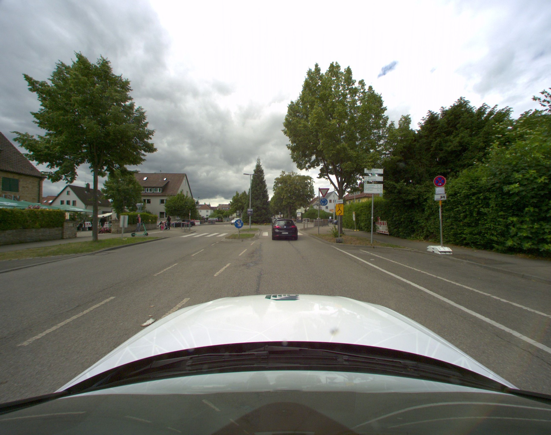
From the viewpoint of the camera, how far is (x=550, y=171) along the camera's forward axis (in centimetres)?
561

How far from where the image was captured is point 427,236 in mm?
11619

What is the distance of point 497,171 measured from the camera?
6.82m

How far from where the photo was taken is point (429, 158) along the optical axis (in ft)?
38.7

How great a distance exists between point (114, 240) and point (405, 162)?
61.5 ft

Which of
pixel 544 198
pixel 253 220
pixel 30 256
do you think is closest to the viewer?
pixel 544 198

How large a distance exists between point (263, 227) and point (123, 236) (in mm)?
15889

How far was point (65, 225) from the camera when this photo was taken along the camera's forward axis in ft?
47.5

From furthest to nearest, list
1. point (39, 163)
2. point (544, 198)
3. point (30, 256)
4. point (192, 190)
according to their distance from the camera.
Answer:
point (192, 190) → point (39, 163) → point (30, 256) → point (544, 198)

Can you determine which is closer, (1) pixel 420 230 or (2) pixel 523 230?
(2) pixel 523 230

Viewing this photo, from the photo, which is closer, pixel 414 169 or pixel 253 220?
pixel 414 169

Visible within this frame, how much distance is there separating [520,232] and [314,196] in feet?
187

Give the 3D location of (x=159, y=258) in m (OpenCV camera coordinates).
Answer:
(-4.60, 1.60, 7.93)

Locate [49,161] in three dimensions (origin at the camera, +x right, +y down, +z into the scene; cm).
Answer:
(-1219, -285, 1095)

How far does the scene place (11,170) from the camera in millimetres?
22014

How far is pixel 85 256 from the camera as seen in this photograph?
28.8 feet

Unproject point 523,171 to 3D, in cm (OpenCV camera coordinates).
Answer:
(734, -132, 619)

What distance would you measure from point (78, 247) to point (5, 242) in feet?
15.9

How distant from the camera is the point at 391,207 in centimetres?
1396

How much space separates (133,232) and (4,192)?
15043 millimetres

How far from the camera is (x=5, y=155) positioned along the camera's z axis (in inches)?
919

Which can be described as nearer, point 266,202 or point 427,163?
point 427,163

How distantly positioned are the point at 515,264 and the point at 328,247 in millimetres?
6134
